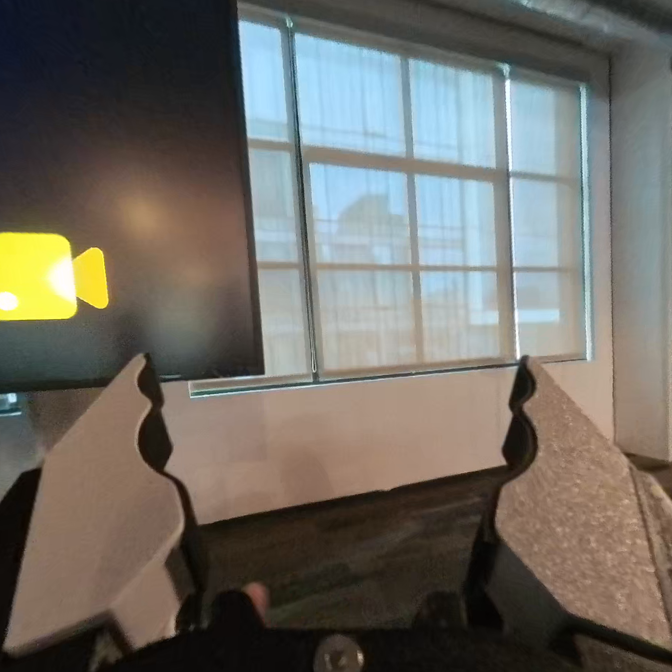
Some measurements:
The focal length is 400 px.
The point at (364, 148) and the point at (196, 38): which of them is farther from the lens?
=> The point at (364, 148) is the more distant one.
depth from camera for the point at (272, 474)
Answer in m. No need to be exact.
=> 2.2 m.
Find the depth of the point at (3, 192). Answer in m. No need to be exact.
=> It's 0.7 m away.
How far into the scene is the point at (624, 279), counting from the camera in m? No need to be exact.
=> Close to 3.1 m.
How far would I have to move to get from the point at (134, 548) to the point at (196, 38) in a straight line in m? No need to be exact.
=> That's roughly 0.9 m.
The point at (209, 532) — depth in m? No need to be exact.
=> It's roughly 2.0 m from the lens.
